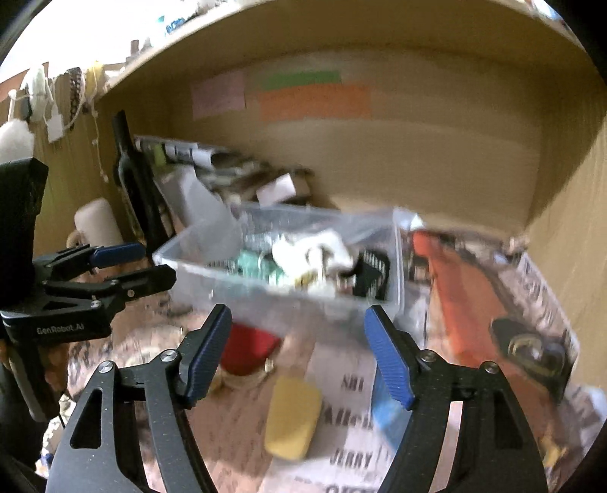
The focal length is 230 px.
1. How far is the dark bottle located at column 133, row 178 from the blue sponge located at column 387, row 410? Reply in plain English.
The distance separating the dark bottle located at column 133, row 178 and the blue sponge located at column 387, row 410 is roughly 45.2 centimetres.
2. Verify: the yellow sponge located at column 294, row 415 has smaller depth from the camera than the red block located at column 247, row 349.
yes
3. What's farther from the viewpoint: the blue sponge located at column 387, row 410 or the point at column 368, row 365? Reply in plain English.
Between the point at column 368, row 365 and the blue sponge located at column 387, row 410, the one that lies farther from the camera is the point at column 368, row 365.
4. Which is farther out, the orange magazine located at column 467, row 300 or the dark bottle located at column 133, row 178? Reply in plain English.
As for the orange magazine located at column 467, row 300 and the dark bottle located at column 133, row 178, the farther away is the dark bottle.
